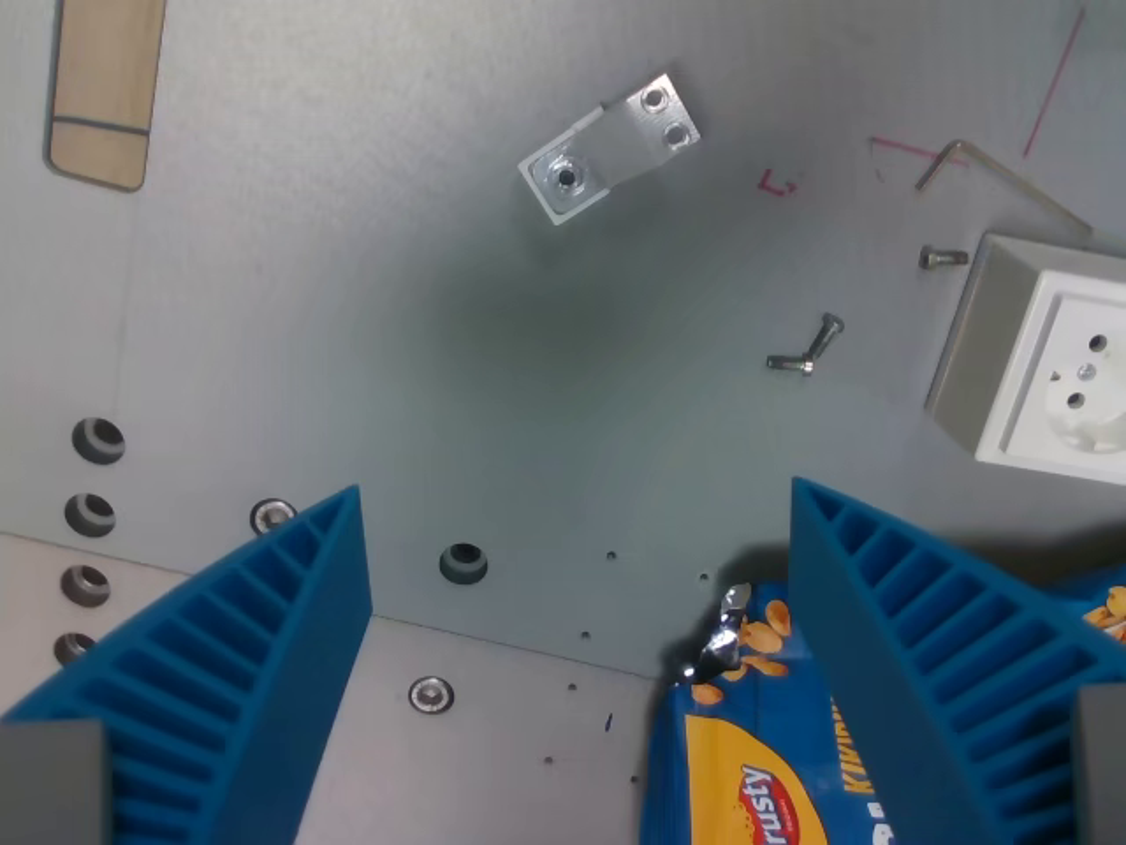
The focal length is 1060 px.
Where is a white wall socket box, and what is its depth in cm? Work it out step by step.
Pixel: (1056, 361)
Edges: (1022, 469), (1057, 247)
Apparent size = √((1057 − 1022)² + (469 − 247)²) = 225 px
Physical size ≈ 6.4 cm
Distance from the camera = focal length × physical size ÷ apparent size = 1060 × 6.4 ÷ 225 = 30.2 cm
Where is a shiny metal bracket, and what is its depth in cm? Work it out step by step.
Pixel: (611, 146)
Edges: (533, 192), (683, 104)
Apparent size = √((683 − 533)² + (192 − 104)²) = 174 px
Physical size ≈ 4.7 cm
Distance from the camera = focal length × physical size ÷ apparent size = 1060 × 4.7 ÷ 174 = 28.6 cm
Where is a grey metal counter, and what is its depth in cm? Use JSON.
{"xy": [352, 352], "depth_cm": 33.0}
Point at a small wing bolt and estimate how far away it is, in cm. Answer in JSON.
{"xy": [822, 337], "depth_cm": 33.1}
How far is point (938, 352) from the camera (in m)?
0.334
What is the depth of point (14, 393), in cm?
33.4
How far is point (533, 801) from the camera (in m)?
0.403
